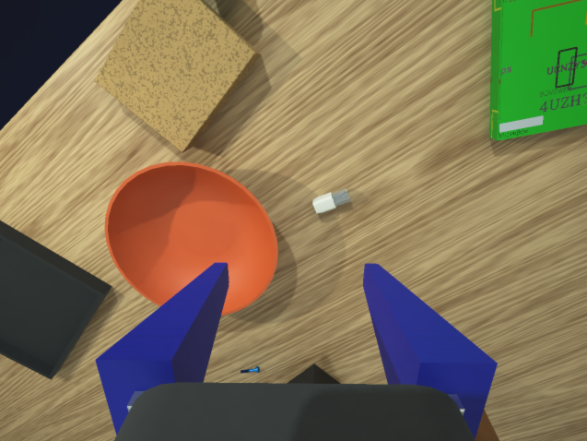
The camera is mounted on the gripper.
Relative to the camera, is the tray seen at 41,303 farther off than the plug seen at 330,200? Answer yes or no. yes
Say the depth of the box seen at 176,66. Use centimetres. 26.6 centimetres
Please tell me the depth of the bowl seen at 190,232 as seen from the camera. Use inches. 13.9 inches
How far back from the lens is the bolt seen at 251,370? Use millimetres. 428 millimetres
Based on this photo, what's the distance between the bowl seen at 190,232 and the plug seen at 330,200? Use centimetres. 15.3 centimetres
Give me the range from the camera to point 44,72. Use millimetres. 853 millimetres
